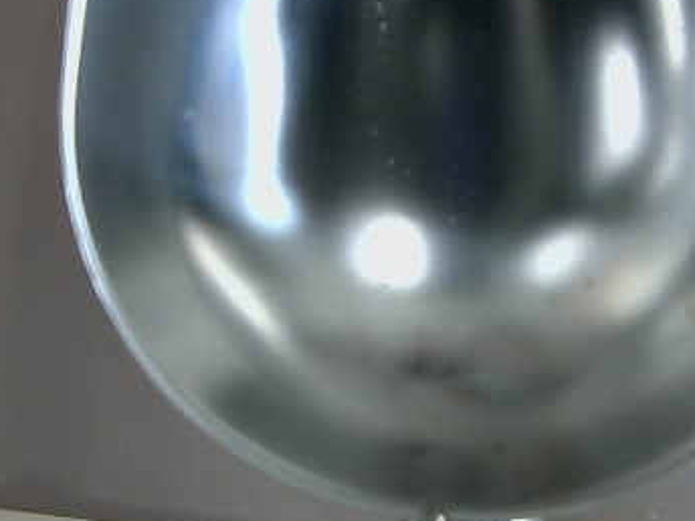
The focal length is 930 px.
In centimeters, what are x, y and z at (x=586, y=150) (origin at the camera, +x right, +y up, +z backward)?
(3.9, 1.8, -15.0)

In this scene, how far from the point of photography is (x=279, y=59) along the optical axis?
0.538 feet

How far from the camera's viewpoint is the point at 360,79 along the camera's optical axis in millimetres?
159

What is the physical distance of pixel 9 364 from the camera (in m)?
0.364

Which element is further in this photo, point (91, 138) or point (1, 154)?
point (1, 154)

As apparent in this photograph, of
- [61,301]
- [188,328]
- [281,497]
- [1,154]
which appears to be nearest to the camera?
[188,328]

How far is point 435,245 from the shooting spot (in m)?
0.138

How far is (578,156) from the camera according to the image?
14.7 cm

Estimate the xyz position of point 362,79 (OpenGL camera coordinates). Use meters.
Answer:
(0.003, 0.031, -0.159)

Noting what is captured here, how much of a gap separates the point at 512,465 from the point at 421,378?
19 millimetres

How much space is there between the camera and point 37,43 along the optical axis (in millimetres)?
313

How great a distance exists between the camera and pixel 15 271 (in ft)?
1.141

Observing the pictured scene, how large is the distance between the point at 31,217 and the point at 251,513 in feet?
0.513

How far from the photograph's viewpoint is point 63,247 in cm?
34.5

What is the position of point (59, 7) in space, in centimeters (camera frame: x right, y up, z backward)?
(-9.5, 8.4, -30.9)

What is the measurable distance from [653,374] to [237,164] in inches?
2.65

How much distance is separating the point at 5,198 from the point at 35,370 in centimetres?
7.1

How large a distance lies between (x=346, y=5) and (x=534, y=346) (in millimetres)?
76

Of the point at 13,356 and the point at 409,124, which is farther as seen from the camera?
the point at 13,356

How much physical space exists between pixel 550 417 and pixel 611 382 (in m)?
0.011

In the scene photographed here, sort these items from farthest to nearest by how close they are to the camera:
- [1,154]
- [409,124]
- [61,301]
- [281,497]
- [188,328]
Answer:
1. [281,497]
2. [61,301]
3. [1,154]
4. [409,124]
5. [188,328]

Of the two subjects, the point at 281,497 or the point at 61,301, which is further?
the point at 281,497

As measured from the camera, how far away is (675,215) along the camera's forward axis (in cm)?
13.9
